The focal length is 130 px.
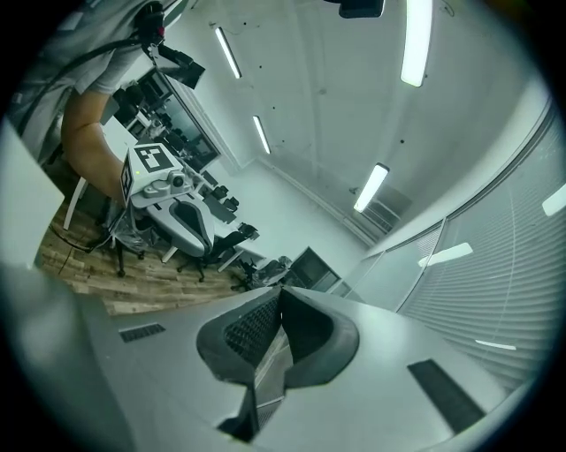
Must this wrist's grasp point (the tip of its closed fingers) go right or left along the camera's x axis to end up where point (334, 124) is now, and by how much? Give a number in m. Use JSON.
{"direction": "right", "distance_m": 1.098}

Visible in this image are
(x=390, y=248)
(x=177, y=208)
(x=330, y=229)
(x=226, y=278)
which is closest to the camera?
(x=177, y=208)

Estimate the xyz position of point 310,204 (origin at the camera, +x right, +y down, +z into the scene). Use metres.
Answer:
(0.869, -0.562, 4.097)

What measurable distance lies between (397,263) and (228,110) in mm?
5664

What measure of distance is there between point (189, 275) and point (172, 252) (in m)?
0.48

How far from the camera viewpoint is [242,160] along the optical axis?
502.1cm

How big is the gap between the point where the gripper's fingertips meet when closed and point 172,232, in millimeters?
137

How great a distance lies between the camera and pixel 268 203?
4432 millimetres

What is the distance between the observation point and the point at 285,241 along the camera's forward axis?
12.666 ft

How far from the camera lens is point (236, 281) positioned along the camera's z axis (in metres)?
2.93

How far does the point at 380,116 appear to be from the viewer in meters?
1.56

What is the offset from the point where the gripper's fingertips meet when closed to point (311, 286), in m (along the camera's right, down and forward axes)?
(0.795, 1.726, 3.306)

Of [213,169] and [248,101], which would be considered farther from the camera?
[213,169]

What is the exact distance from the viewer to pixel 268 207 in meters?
4.38

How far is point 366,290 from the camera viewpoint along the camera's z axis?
1.38 meters

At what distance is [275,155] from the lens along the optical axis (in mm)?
4826

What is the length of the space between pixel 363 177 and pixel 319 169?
1.30 m

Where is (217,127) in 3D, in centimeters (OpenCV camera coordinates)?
(-219.1, -314.9, 359.2)

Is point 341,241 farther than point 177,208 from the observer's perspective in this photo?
Yes

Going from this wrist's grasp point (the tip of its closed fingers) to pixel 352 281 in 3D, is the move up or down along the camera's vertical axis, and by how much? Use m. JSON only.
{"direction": "down", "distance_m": 1.106}

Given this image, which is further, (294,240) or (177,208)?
(294,240)

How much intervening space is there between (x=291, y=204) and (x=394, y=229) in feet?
9.60

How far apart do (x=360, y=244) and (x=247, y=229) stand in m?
2.99

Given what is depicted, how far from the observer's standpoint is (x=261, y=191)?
4.68m

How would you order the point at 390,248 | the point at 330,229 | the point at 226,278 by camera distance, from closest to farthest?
1. the point at 390,248
2. the point at 226,278
3. the point at 330,229

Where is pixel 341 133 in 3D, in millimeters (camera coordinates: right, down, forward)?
(1249, -1890, 2391)

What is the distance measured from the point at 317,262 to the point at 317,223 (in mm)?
1120
